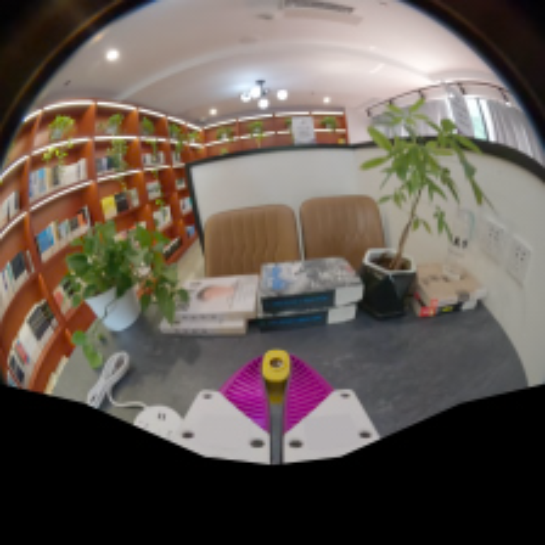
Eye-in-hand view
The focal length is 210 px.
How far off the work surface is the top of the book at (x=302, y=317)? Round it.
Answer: 4cm
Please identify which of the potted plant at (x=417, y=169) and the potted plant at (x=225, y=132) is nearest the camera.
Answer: the potted plant at (x=417, y=169)
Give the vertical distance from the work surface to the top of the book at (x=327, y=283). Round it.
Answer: 9cm
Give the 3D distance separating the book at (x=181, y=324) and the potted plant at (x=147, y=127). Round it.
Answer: 282cm
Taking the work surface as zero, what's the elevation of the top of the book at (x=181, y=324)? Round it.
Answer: 3cm
